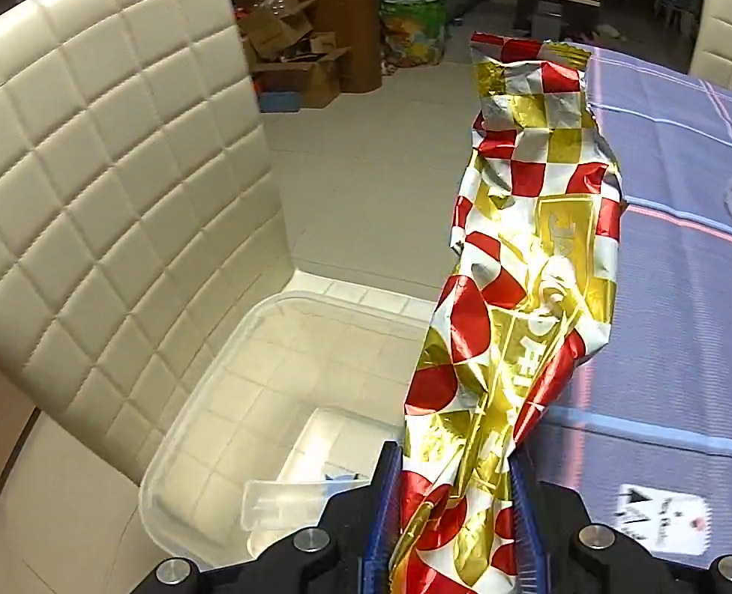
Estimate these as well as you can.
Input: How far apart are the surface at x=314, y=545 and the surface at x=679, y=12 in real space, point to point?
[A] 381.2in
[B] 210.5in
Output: B
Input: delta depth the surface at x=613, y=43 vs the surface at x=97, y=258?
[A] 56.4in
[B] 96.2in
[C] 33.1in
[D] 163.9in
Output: B
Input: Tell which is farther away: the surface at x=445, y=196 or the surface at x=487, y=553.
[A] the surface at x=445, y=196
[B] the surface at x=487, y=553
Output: A
